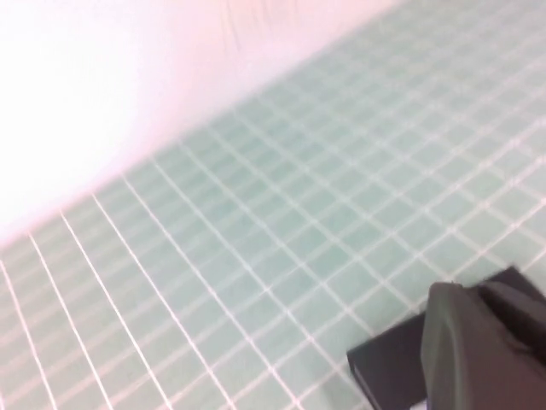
- Which lies at the greater depth: the surface at (500, 99) or the case at (388, 368)?
- the surface at (500, 99)
- In terms of depth, which comes first from the camera: the surface at (420, 127) or the surface at (243, 390)?
- the surface at (243, 390)
- Between the surface at (92, 372) and the surface at (100, 111), which is nearer the lens?
- the surface at (92, 372)
- What's the 3D distance the surface at (92, 372) to the surface at (136, 16), in millimeters? A rough figure will do.
- approx. 429mm
- please estimate depth for the surface at (136, 16)
(Unit: millimeters) A rough figure will do.
- approx. 653mm
- Please tell me the depth of the surface at (136, 99) as seen from the camera. (Unit: millimeters) A rough figure will do.
- approx. 715mm
